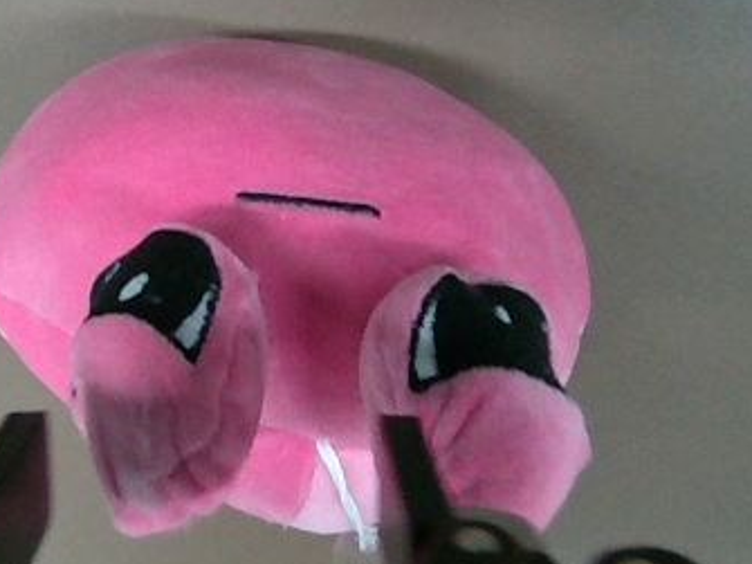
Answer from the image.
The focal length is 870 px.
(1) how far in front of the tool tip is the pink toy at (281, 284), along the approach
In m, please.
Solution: 0.034 m.
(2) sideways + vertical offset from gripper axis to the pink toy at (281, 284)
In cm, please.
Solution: 1.4 cm to the right and 3.1 cm up.
